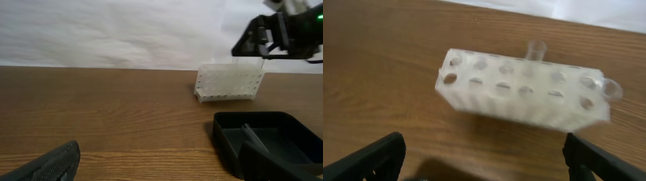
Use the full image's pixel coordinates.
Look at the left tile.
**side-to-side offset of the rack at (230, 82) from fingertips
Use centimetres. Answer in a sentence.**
Measured sideways from the fingers, the position of the rack at (230, 82) is 17.2 centimetres to the right.

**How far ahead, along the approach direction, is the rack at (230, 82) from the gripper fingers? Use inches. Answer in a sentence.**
Moving straight along its axis, the tool tip reaches the level of the rack at (230, 82) after 13.6 inches.

